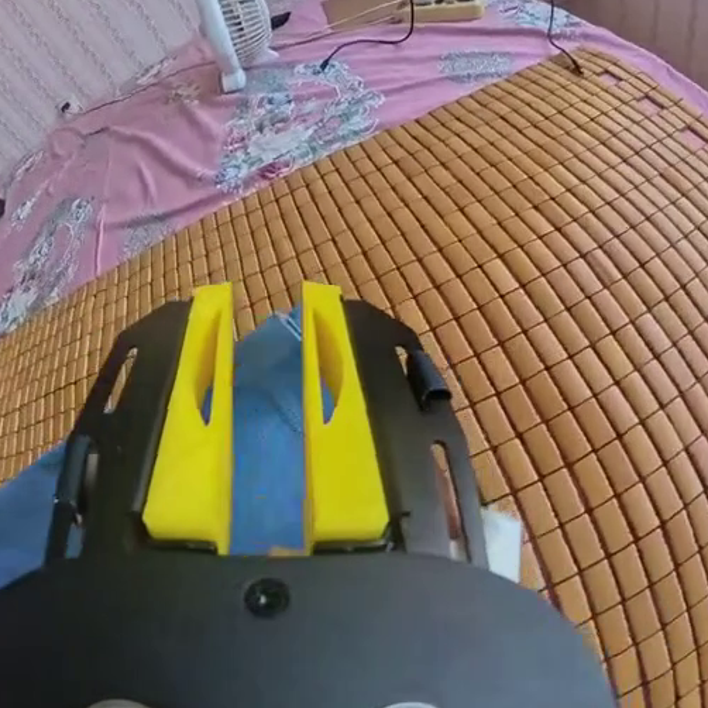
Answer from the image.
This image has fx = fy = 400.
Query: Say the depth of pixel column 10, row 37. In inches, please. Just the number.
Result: 29.1
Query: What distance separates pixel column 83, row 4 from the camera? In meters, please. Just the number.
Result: 0.788
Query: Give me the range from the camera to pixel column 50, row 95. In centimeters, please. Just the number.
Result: 100.1
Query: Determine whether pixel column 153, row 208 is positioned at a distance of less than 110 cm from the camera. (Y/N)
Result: Y
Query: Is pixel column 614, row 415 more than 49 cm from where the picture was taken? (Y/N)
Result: N
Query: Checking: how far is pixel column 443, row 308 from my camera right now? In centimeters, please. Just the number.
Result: 37.6
